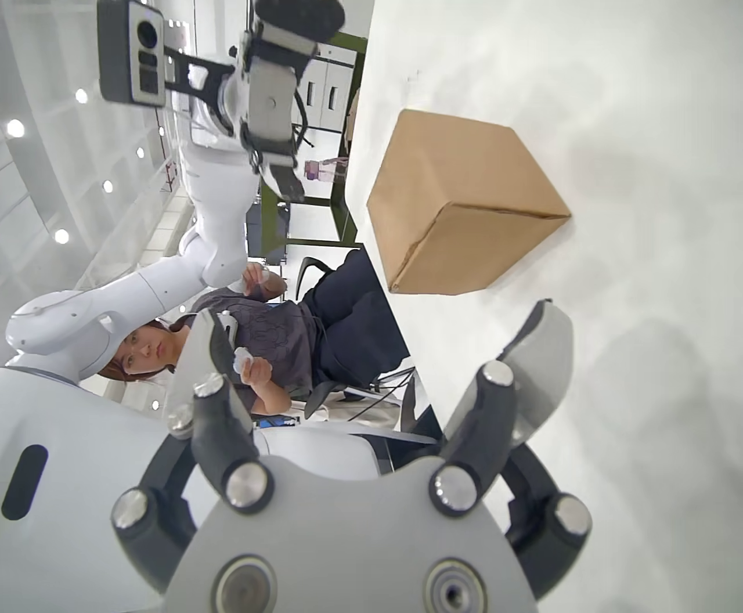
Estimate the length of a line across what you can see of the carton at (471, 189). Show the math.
Actual span: about 11.5 cm
Edges: (456, 295), (482, 121)
Span in the image = sqrt((482 - 456)^2 + (295 - 121)^2) = 176 px
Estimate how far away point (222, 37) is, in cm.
504.2
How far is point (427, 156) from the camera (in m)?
0.14
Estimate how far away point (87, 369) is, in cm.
41.7
